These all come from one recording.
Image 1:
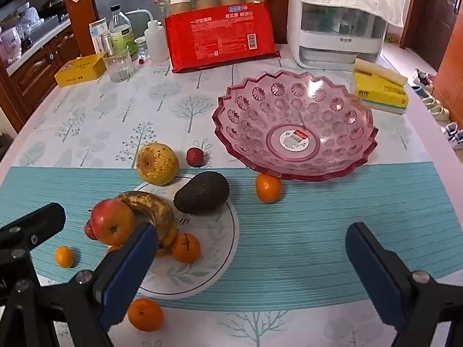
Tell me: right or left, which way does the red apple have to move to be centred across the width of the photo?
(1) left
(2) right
(2)
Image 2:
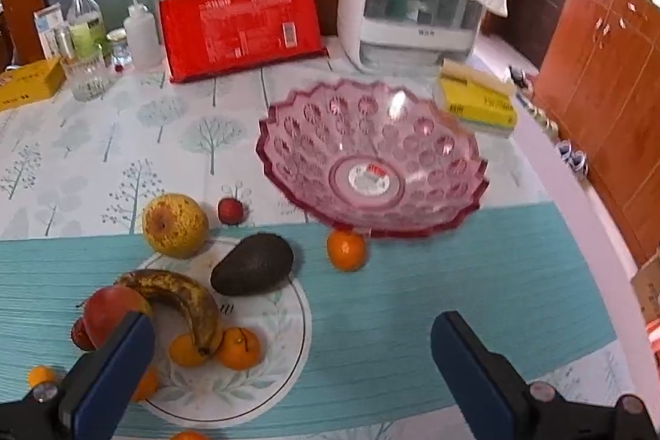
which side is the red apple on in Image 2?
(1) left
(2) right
(1)
